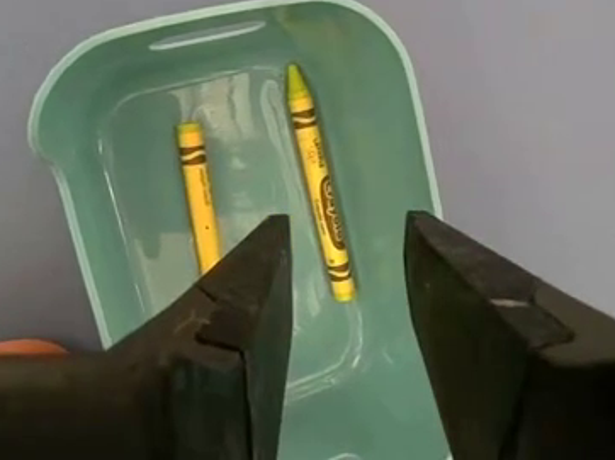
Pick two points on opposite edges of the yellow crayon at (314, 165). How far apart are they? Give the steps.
Actual span ≈ 9.0 cm
Opposite edges: (291, 65), (347, 301)
Span in the image = sqrt((347 - 291)^2 + (301 - 65)^2) = 243 px
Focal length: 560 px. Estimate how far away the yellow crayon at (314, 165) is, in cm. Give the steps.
Depth = focal length * actual span / span in the image = 560 * 9.0 / 243 = 20.7 cm
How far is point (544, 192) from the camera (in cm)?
24.2
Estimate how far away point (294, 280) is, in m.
0.21
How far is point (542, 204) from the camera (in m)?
0.24
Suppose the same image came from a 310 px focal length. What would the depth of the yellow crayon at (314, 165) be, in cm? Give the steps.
Depth = focal length * actual span / span in the image = 310 * 9.0 / 243 = 11.5 cm
